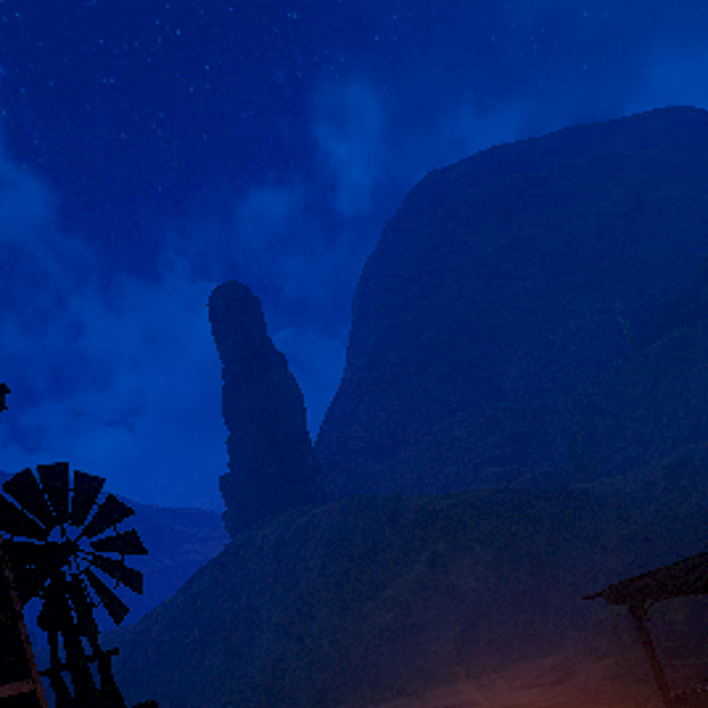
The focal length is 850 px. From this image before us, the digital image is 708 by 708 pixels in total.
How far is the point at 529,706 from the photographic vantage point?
28.8 metres

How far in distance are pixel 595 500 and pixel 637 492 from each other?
3346 mm

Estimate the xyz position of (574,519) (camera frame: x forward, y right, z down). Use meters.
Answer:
(53.98, 13.20, 10.71)

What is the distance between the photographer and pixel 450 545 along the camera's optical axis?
51.6m

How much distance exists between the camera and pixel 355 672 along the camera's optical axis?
4810 centimetres

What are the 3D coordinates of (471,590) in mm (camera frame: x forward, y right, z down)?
(48645, 6603, 13923)

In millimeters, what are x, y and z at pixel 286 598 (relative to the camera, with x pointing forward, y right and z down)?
(58428, -4805, 17741)

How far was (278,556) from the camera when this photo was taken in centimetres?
6673

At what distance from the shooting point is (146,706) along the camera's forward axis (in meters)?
3.55

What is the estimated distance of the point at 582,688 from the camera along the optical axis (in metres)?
29.8

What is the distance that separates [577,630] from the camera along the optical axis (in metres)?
44.7

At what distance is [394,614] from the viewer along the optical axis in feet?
164

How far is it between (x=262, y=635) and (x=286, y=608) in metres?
3.68

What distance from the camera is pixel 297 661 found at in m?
51.2
